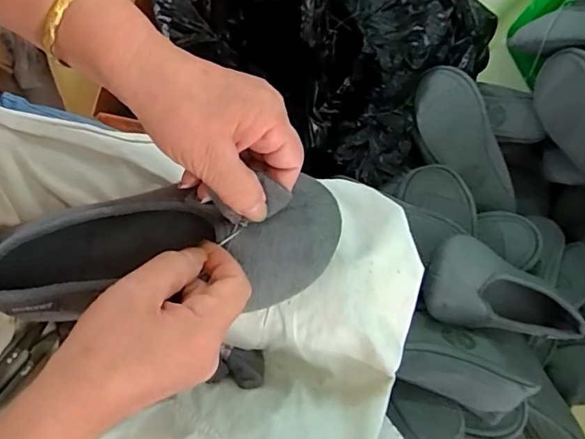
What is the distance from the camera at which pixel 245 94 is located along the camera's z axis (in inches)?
10.90

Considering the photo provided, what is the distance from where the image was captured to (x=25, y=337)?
36.0 centimetres

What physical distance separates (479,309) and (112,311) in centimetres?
41.8

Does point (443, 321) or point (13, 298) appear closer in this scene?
point (13, 298)

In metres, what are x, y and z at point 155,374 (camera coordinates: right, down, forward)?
(-0.072, 0.081, 0.257)

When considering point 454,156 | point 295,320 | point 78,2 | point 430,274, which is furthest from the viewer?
point 454,156

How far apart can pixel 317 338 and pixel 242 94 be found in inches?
7.75

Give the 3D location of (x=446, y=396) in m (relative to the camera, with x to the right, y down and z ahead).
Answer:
(0.160, 0.186, 0.537)

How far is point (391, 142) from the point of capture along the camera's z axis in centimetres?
72.6

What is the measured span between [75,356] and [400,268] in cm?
23.5

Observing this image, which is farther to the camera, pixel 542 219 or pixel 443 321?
pixel 542 219

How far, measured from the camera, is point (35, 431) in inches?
9.13

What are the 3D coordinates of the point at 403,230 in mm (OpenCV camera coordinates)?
(84, 8, 386)

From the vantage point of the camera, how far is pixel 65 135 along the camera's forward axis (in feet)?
1.240

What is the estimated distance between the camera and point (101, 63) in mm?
267

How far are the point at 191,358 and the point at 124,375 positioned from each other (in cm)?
3.5

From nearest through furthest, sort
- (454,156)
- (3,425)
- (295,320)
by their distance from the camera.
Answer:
1. (3,425)
2. (295,320)
3. (454,156)

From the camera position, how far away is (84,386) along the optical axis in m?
0.240

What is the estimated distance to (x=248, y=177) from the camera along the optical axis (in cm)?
28.9

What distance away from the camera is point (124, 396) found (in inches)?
9.98

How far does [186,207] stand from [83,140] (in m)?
0.117

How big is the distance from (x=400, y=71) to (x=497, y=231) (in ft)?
0.821
